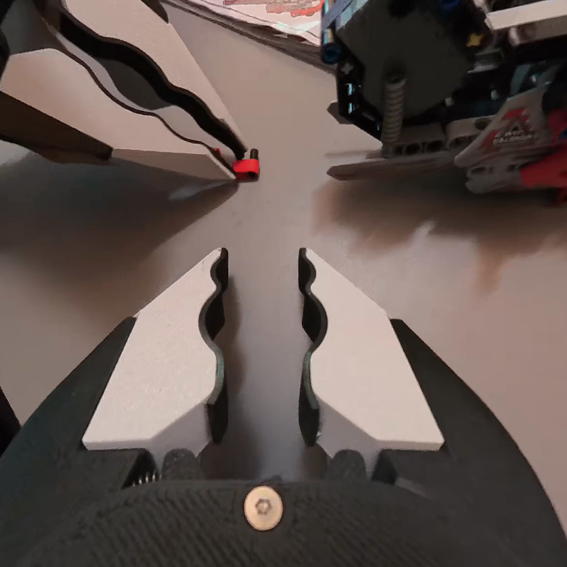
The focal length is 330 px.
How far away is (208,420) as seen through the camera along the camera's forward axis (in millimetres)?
71

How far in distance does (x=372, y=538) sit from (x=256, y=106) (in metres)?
0.215

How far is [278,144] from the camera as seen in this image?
19.0 cm

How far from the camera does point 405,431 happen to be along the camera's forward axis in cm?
6.7

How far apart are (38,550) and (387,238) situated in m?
0.155

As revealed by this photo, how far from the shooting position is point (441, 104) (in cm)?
12.6

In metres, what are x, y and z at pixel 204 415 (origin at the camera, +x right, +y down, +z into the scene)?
(-0.017, 0.028, 0.069)

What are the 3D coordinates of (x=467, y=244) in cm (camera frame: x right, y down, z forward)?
(8.2, -1.8, 15.4)

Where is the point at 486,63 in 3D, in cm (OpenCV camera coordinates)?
(6.6, -7.3, 11.2)

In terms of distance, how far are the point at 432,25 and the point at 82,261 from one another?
0.194 meters

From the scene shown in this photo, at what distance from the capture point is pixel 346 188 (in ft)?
0.568

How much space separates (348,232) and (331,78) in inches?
4.11

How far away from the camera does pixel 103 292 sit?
176mm

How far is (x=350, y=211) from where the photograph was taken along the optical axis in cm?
16.8

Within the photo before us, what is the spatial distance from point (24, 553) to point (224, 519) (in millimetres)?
30

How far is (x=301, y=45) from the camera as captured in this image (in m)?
0.203

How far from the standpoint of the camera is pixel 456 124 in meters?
0.127
